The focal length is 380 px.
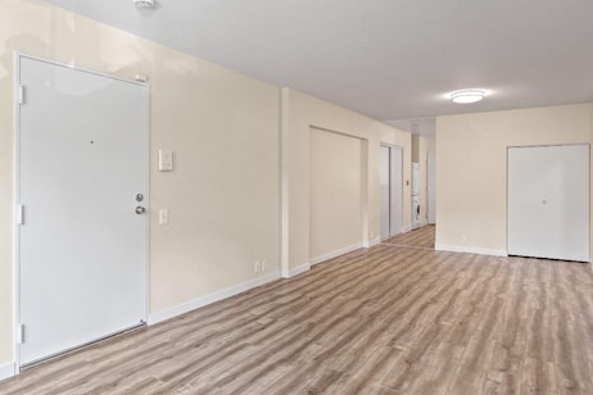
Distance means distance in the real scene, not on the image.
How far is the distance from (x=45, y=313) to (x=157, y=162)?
1464 mm

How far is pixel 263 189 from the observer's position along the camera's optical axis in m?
4.88

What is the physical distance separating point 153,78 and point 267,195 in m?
2.06

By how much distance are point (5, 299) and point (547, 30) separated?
4.52m

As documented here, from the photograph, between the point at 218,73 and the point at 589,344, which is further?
the point at 218,73

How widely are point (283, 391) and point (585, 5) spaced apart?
3382 millimetres

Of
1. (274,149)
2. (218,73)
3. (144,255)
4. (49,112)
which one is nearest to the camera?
(49,112)

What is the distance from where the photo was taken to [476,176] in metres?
6.80

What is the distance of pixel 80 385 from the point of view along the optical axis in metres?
2.58

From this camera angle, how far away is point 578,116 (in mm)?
5896

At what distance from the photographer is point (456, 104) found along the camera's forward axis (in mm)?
5895

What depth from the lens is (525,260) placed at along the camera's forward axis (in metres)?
6.22

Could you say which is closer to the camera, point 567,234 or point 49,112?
point 49,112

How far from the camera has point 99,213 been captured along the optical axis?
313cm

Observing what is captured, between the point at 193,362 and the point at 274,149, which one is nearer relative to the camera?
the point at 193,362

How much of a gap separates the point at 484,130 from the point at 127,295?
20.5 ft

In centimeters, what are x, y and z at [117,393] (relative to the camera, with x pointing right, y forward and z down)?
(-113, 249, 123)

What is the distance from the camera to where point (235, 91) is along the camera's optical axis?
435cm

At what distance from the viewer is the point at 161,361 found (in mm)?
2901

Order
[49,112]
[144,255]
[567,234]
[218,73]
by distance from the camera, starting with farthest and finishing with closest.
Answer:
[567,234] > [218,73] > [144,255] > [49,112]

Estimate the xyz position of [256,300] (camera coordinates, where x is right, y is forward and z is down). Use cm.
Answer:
(-44, 426, 114)

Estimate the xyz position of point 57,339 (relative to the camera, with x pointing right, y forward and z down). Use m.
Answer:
(-1.78, 2.93, 1.05)

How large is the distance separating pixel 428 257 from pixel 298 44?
4.51 metres
